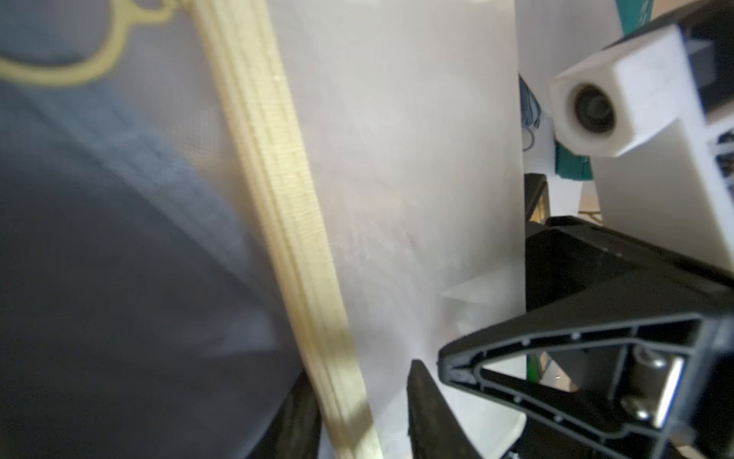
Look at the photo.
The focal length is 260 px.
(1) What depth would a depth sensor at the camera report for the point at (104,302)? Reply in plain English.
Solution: Approximately 62 mm.
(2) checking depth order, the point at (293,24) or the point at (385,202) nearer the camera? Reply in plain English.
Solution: Closer: the point at (293,24)
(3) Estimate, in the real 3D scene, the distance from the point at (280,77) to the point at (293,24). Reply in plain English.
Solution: Around 15 mm, point to point.
